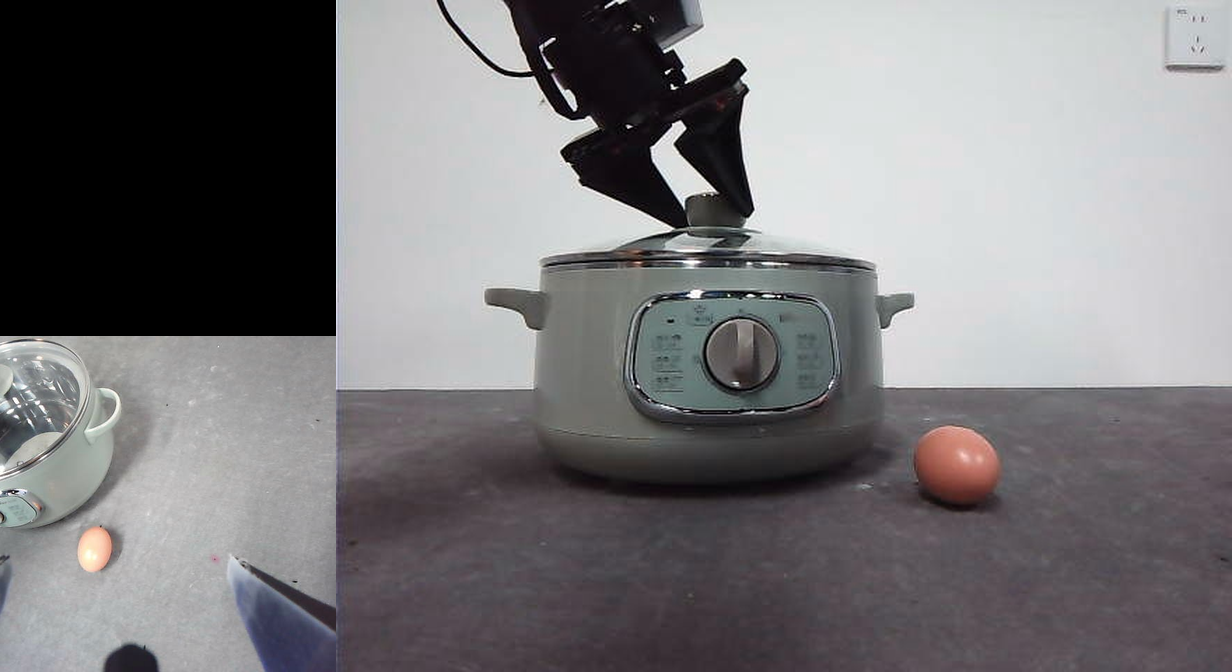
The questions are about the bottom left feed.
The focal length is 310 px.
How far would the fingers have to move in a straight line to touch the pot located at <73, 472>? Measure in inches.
roughly 10.3 inches
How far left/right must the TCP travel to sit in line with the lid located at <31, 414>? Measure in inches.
5.7 inches left
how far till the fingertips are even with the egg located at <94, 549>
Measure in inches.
roughly 8.8 inches
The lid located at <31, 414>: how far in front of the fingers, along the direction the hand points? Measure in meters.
roughly 0.383 meters
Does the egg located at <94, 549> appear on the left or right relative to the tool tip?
left
